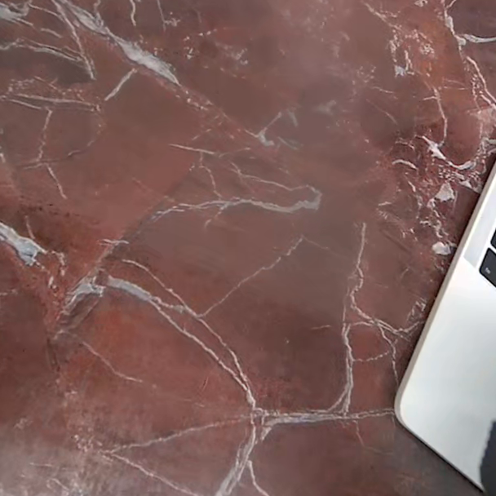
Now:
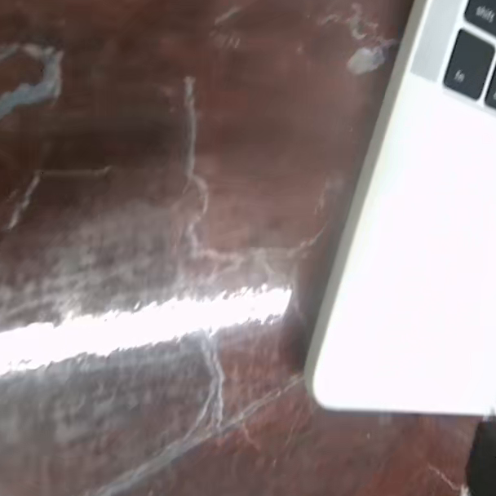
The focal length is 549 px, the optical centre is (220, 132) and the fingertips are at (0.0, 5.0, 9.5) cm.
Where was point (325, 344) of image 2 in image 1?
[408, 385]
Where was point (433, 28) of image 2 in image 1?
[475, 242]
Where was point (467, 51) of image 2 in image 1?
[491, 260]
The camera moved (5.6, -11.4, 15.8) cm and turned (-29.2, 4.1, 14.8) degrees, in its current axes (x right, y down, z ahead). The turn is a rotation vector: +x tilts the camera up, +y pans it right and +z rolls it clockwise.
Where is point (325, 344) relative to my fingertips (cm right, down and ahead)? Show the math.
In image 1: (408, 385)
Lens distortion: small
With the camera's turn undone = (408, 385) rotated by (29.2, -4.1, -14.8) degrees = (371, 45)
Parallax in y = 45 - 344 = -299 px
Pixels from centre = 45 - 132 = -87 px
Depth = (focal length * move down - pixels from centre * move ahead) / parallax = (549 * (-11.4) - (-87) * 15.8) / (-299) = (-6258.6 - (-1374.6)) / (-299) = -4884 / (-299) = 16.3 cm
Right of the camera ≈ 3.1 cm
Down from the camera ≈ 5.9 cm
From the fingertips = (right, down, depth) - fingertips = (3.1, 5.9, 16.3) - (0.0, 5.0, 9.5) = (3.1, 0.9, 6.8) cm
Between the fingers? no
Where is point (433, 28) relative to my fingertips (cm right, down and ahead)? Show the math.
In image 1: (475, 242)
Lens distortion: small, but non-square pixels can throw off triangulation
Depth by eye ≈ 15.2 cm
Right of the camera ≈ 5.9 cm
Down from the camera ≈ -2.7 cm
From the fingertips = (right, down, depth) - fingertips = (5.9, -2.7, 15.2) - (0.0, 5.0, 9.5) = (5.9, -7.7, 5.7) cm
Between the fingers? no
